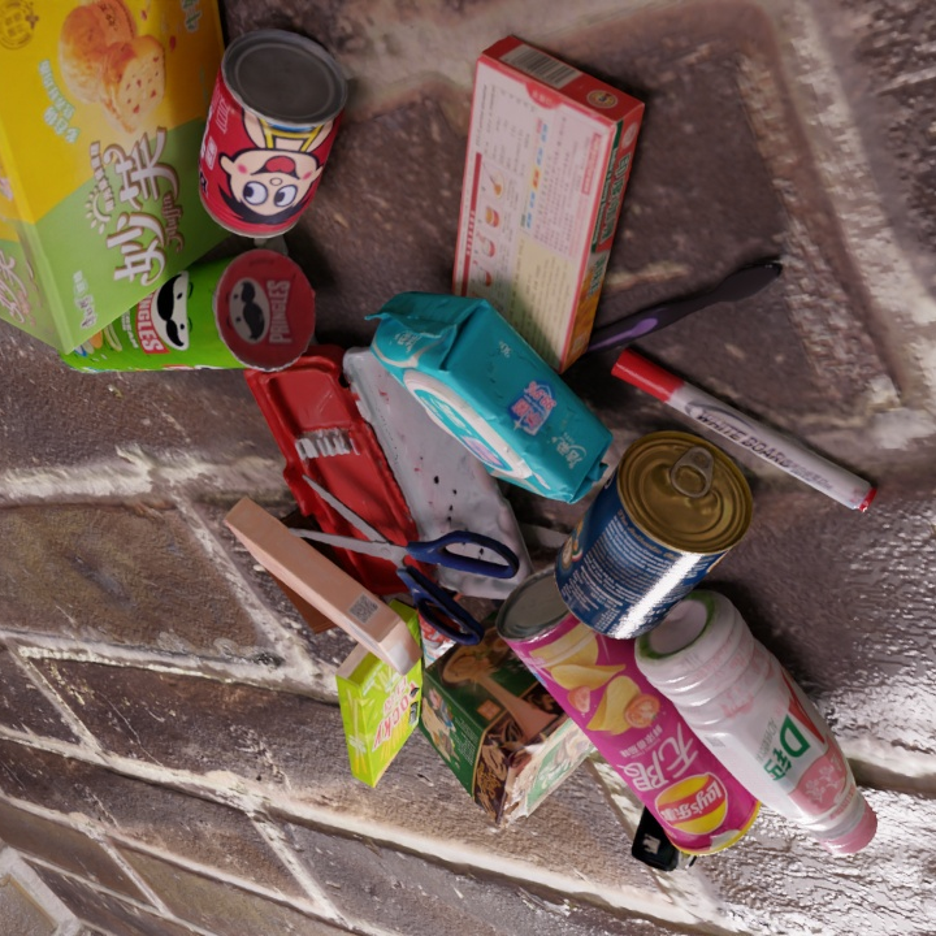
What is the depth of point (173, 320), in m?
0.75
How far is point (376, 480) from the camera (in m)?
0.76
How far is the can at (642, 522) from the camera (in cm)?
66.8
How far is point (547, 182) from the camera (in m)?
0.57
